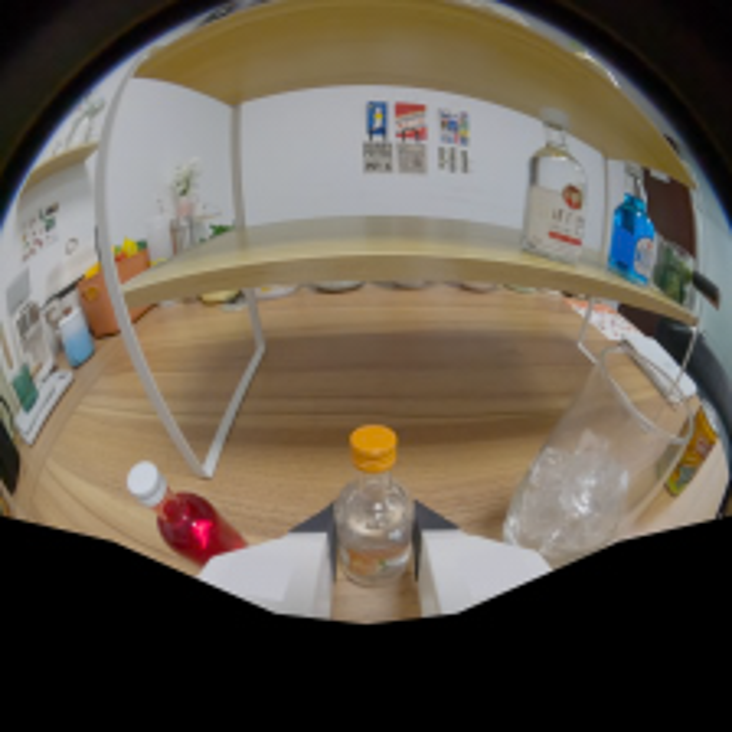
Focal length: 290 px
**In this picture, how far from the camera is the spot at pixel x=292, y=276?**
10.6 cm

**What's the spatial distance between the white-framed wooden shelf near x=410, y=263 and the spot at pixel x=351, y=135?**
187.6 cm

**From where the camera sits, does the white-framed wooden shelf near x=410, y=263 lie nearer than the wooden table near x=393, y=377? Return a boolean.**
true

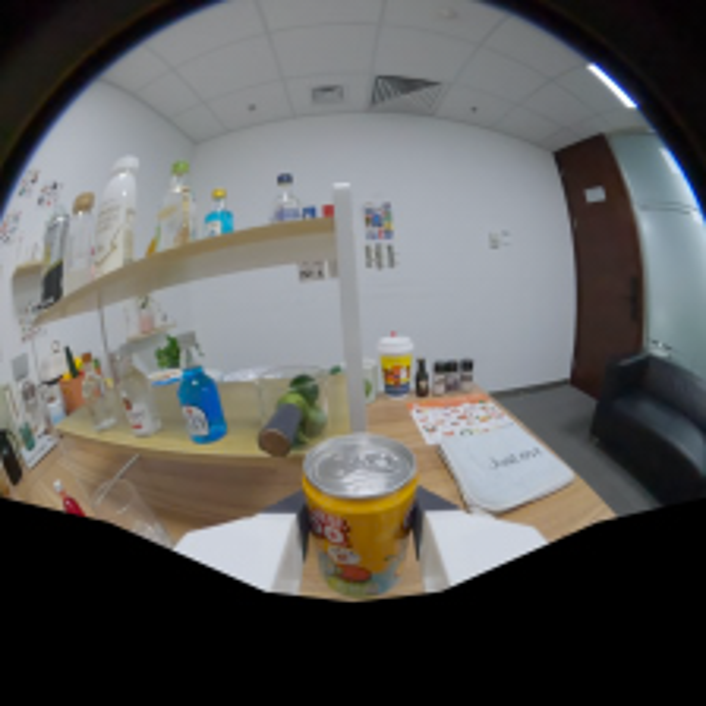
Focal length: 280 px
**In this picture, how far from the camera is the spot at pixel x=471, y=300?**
199.3 cm

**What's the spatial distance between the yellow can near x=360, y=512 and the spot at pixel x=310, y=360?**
198.7 cm

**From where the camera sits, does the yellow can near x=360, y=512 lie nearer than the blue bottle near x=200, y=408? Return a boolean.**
true

